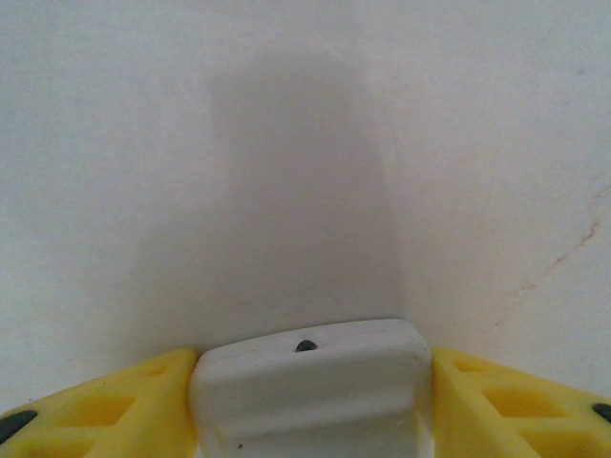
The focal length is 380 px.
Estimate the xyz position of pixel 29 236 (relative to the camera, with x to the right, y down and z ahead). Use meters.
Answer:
(-0.060, 0.002, 0.080)

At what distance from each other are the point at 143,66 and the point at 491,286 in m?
0.091

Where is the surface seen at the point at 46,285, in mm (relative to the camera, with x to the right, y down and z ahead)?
(-58, 13, 83)

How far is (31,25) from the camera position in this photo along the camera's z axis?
6.9cm

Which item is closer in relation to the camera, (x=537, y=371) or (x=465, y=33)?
(x=465, y=33)

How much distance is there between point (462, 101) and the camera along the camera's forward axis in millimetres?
78

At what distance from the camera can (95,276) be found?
0.274 ft

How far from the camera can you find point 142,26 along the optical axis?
7.0cm

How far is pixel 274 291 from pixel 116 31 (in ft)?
0.201

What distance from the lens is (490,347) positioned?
9.6cm

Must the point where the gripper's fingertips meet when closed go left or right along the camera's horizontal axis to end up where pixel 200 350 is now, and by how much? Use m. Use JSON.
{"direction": "left", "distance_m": 0.027}

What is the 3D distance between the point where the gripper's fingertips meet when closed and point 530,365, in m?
0.058

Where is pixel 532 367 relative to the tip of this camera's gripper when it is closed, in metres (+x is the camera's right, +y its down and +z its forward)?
(0.059, 0.002, 0.005)

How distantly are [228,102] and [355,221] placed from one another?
0.120 ft

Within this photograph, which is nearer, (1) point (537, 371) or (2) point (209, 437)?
(2) point (209, 437)

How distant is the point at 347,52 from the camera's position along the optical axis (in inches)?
2.90

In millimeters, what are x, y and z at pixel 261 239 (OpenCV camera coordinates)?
(-10, 3, 84)

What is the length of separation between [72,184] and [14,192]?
0.012m

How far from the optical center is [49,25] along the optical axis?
0.069 m

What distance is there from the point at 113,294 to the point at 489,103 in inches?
3.64

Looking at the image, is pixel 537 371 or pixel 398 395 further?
pixel 537 371

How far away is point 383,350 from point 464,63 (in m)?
0.061

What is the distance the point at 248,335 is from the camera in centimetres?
9.0

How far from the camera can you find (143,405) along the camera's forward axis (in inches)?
2.55
